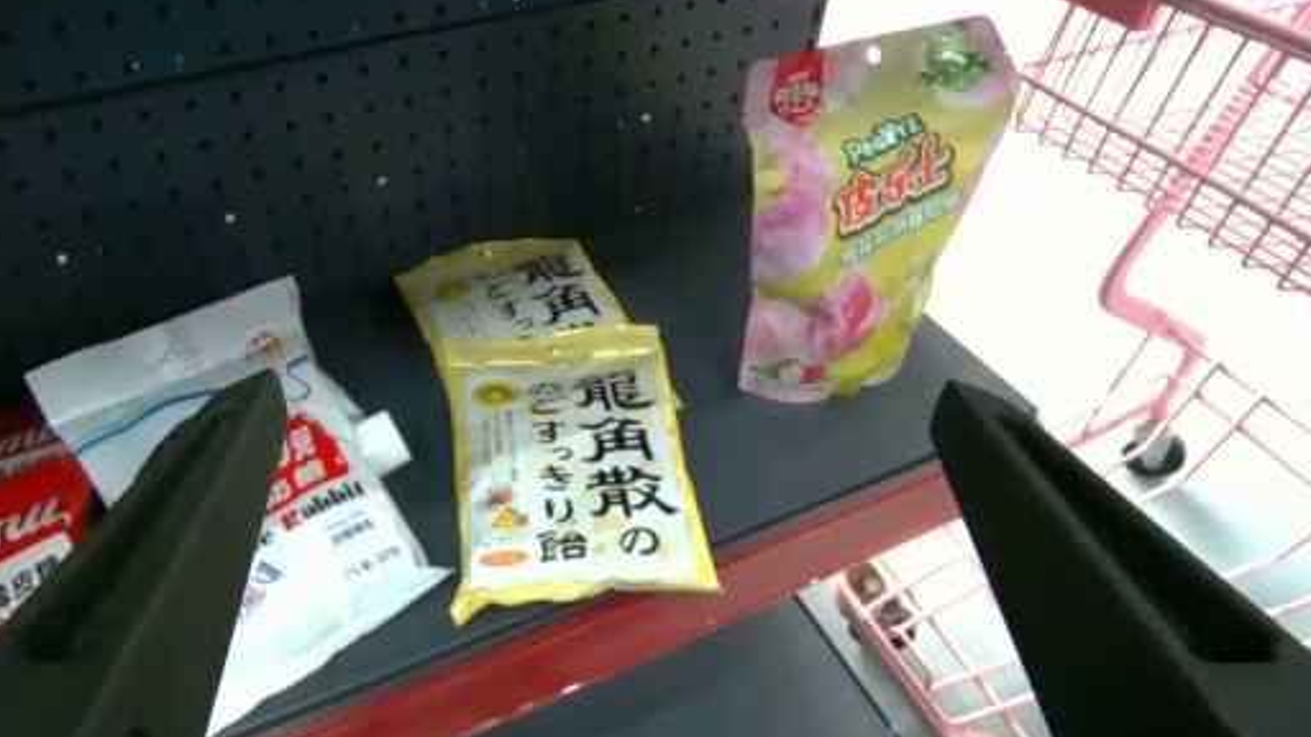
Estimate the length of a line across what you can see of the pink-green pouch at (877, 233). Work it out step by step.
Physical span ≈ 19.9 cm
Opposite edges: (875, 383), (882, 33)
Span in the image = √((882 - 875)² + (383 - 33)²) = 350 px
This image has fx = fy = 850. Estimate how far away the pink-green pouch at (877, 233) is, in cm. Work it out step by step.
Distance = focal length · physical span / span in the image = 850 · 19.9 / 350 = 48.3 cm
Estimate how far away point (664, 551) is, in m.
0.42
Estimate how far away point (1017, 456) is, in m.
0.10
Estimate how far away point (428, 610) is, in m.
0.41
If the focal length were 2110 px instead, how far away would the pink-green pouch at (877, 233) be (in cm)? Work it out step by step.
Distance = focal length · physical span / span in the image = 2110 · 19.9 / 350 = 120.0 cm
